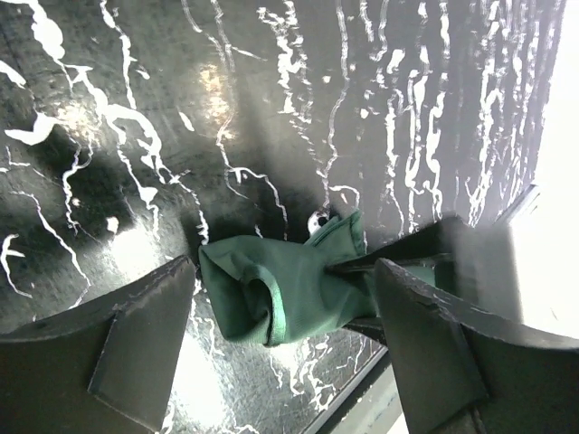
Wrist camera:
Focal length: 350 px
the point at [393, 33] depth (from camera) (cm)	26.2
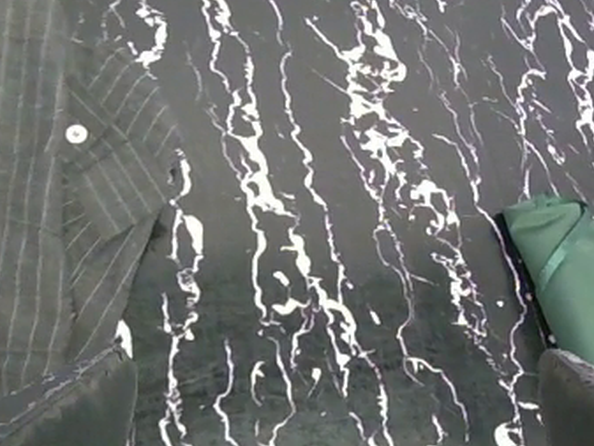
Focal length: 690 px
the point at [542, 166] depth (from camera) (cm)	57.0
